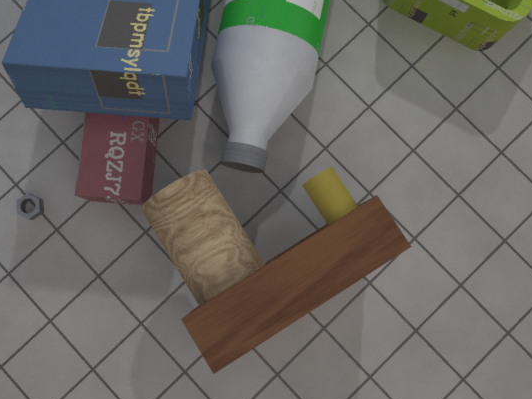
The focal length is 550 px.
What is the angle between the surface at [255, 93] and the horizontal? around 28 deg
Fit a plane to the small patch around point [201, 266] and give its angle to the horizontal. around 21 deg
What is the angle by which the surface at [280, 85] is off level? around 40 deg
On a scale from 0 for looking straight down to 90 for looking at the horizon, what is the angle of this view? around 7 deg
